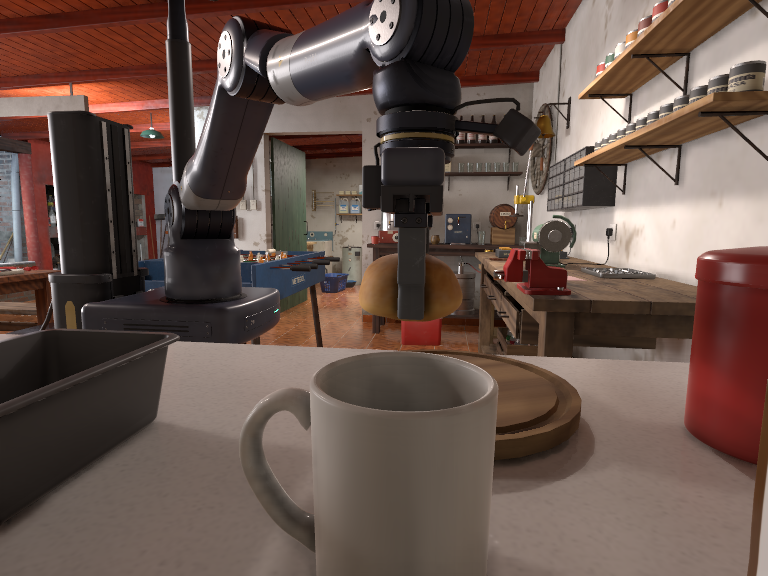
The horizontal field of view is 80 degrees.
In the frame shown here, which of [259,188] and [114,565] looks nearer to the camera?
[114,565]

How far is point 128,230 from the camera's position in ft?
3.105

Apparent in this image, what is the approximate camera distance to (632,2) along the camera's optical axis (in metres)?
2.158

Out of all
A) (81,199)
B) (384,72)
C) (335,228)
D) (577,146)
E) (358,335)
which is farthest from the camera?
(335,228)

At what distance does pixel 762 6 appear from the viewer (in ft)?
4.143

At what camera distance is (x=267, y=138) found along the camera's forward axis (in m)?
5.102

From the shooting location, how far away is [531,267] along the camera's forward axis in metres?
1.323

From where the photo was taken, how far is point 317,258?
3.145 meters

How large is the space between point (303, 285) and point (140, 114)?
3860 millimetres

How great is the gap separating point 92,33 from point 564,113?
11.263 feet

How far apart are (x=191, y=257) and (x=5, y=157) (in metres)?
7.730

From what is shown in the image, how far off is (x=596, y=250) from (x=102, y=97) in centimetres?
493.2

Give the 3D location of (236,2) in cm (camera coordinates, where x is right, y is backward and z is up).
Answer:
(-89.2, -274.7, 172.7)

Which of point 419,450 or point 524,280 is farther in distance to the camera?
point 524,280

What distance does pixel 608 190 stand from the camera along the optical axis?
2310 mm

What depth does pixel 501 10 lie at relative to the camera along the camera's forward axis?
120.70 inches

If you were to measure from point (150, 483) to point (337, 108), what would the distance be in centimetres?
501.1

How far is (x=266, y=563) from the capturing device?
0.217m

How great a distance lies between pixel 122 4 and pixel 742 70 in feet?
10.731

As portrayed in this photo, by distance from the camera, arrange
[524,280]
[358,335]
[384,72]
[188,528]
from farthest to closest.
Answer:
[358,335] → [524,280] → [384,72] → [188,528]

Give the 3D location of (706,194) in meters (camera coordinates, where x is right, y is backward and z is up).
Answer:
(1.072, -1.510, 0.311)

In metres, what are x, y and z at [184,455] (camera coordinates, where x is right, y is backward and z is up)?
(-0.140, -0.318, -0.117)
